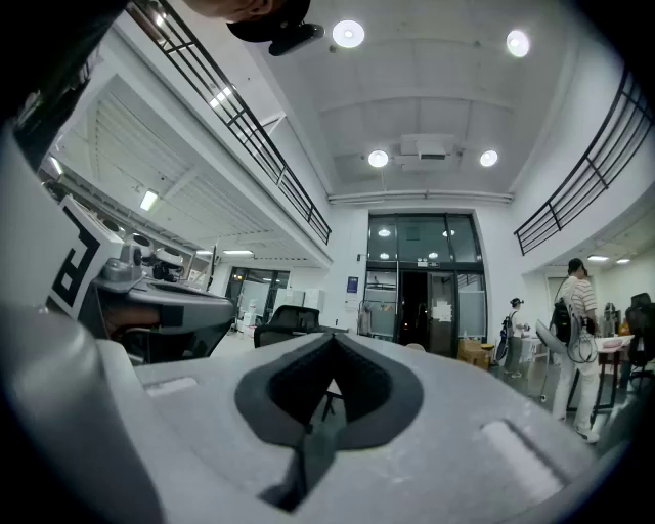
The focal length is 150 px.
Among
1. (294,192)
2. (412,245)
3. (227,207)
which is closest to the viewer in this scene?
(227,207)

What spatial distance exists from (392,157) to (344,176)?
213.1 centimetres

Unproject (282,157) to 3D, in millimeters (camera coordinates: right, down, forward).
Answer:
(-1174, -2376, 3111)

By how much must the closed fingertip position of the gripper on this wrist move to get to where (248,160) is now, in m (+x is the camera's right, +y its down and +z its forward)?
(-1.229, -1.486, 1.732)

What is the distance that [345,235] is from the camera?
5282mm

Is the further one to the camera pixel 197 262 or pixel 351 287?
pixel 197 262

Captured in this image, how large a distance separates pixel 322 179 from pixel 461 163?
490.2 centimetres

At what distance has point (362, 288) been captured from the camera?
451.4cm

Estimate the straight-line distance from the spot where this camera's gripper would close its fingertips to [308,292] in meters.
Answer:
4.582

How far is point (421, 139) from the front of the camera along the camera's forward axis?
3.250m

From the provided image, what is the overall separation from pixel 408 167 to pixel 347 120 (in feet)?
7.738

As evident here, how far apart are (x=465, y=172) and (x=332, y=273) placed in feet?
19.926

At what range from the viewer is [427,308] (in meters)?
4.050

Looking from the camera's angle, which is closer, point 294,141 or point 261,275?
point 294,141

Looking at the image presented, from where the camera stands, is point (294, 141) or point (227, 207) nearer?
point (227, 207)

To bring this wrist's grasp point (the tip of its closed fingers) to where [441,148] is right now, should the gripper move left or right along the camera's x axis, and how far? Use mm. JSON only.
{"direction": "right", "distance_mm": 2823}

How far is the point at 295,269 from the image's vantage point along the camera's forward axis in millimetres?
5362

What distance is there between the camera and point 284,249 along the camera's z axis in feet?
14.912

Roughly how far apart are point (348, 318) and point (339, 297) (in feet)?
2.305

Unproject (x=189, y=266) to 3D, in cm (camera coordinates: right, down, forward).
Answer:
(-206.2, 11.5, 173.3)

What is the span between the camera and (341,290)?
4.665 meters

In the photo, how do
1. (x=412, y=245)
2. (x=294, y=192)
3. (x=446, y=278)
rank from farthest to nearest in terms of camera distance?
(x=412, y=245)
(x=446, y=278)
(x=294, y=192)

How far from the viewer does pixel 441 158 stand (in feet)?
9.848

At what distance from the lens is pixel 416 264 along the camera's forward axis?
451.0cm

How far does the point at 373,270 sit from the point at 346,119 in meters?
4.776

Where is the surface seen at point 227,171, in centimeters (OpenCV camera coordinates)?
(-139.7, -115.6, 163.6)

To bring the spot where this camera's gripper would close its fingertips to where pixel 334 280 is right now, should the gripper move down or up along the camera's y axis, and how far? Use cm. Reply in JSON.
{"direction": "down", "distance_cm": 65.7}
